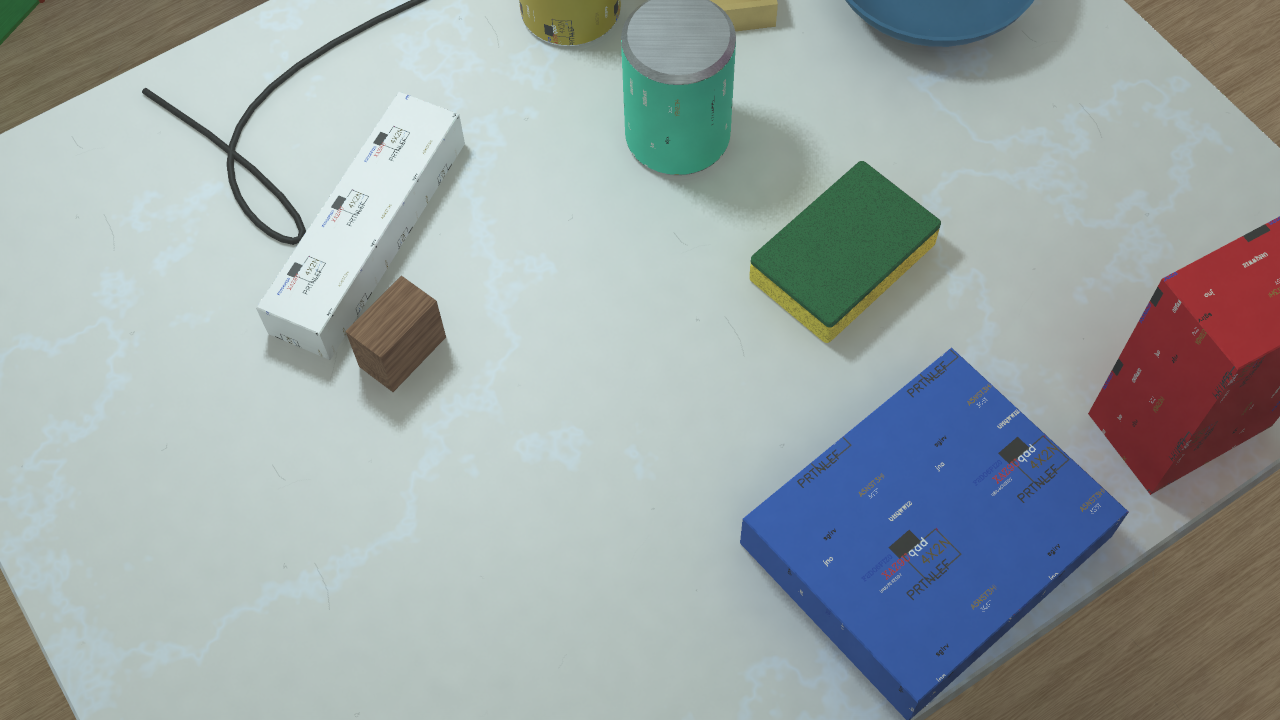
- What is the distance between the camera and the can @ 678,84? Round it.
- The camera is 99 centimeters from the can @ 678,84.
- Tell me whether the block @ 396,333 is closer to the camera than point 749,36. Answer yes or no.
- yes
- Is the box @ 362,226 nearer the camera than point 870,638 is? Answer yes or no.
- no
- From the viewpoint of this shot, is point 793,293 under 200 centimeters away? Answer yes or no.
- yes
- What's the camera's distance to point 711,308? Round it.
- I'd estimate 104 centimeters.
